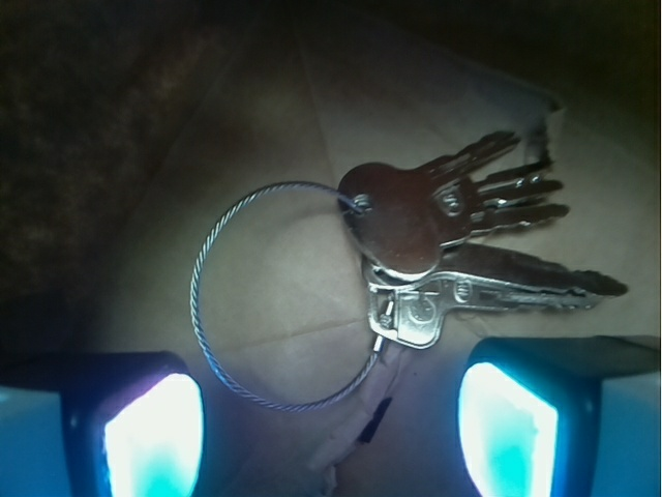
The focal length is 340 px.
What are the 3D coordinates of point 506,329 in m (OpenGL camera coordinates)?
(0.049, -0.019, -0.085)

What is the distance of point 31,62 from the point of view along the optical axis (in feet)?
0.22

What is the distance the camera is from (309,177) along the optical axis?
0.10 meters

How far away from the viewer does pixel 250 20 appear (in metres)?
0.10

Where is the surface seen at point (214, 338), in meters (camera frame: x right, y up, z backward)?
(-0.028, -0.023, -0.095)

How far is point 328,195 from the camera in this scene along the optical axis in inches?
3.74

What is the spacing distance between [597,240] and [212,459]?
4.62 inches

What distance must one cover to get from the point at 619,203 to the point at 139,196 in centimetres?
13.5

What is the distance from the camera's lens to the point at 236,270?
9.6cm

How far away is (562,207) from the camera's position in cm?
8.5

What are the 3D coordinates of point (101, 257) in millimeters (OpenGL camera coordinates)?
(-64, -1, -101)

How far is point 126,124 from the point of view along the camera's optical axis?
0.307 feet

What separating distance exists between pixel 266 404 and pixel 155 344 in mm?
36

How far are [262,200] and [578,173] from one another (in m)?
0.09

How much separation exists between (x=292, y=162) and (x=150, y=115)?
0.04 metres

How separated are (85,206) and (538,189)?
124mm

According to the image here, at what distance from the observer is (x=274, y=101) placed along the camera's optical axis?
0.330 ft

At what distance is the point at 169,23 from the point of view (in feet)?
0.28
